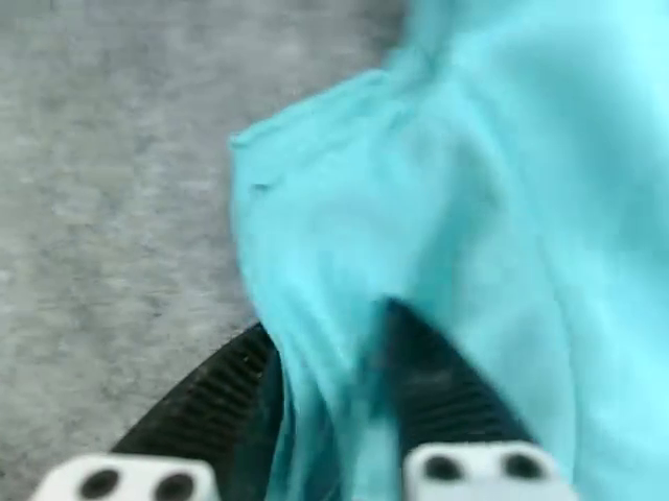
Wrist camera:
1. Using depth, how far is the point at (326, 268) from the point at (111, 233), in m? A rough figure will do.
0.05 metres
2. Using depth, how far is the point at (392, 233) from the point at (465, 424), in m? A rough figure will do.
0.04 metres
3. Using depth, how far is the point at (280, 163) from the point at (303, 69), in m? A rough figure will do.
0.02 metres
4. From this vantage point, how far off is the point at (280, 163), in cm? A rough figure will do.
10 centimetres
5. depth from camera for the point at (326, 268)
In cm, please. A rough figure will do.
11 centimetres
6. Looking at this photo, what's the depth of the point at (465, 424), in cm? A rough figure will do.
9 centimetres
